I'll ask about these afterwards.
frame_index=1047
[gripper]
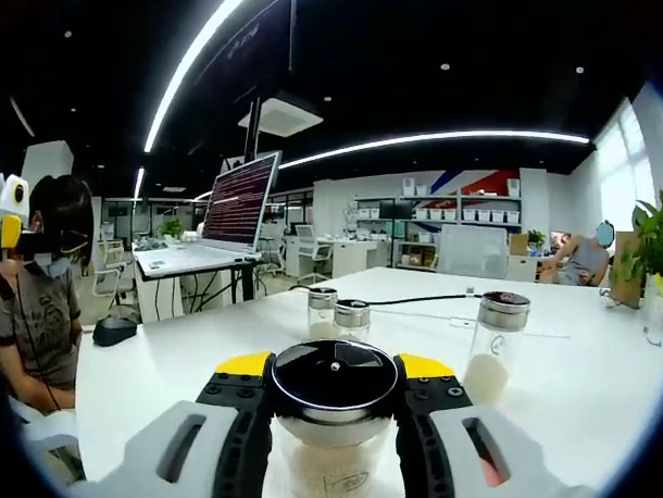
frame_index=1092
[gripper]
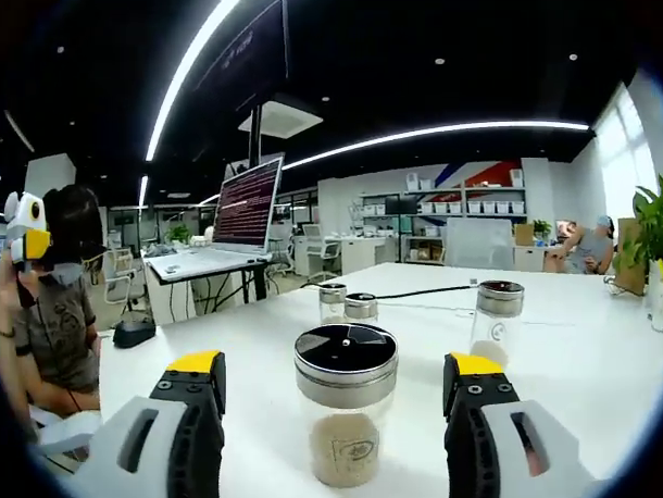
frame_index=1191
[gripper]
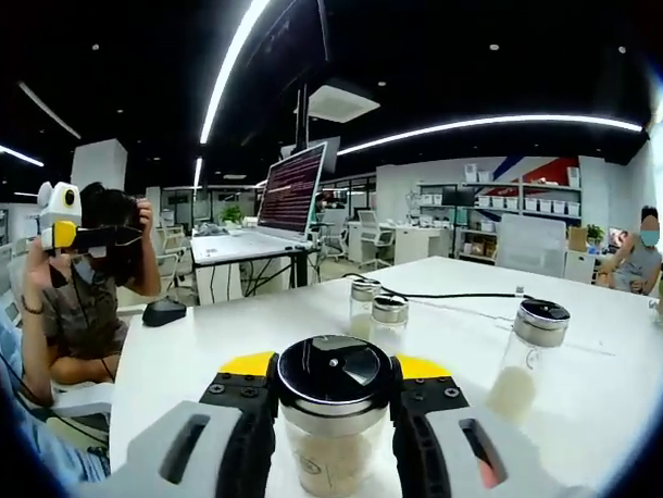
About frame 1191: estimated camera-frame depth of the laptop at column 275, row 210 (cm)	66.7
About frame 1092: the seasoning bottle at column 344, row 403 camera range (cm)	8.7
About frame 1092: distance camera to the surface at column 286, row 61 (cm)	35.9
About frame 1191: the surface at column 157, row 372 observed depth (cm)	20.3
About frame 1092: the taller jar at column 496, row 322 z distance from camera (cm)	17.3
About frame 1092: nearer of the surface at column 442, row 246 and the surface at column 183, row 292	surface at column 183, row 292
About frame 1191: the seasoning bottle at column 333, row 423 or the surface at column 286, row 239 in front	seasoning bottle at column 333, row 423
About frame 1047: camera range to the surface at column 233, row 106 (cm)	48.0
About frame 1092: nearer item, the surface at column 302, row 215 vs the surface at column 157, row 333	surface at column 157, row 333
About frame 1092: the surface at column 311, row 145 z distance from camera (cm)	436.2
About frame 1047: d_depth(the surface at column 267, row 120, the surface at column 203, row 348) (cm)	256.6
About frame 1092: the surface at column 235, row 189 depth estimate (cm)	66.5
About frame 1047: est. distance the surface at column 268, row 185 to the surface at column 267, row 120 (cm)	303.6
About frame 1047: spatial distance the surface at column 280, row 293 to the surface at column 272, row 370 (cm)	56.2
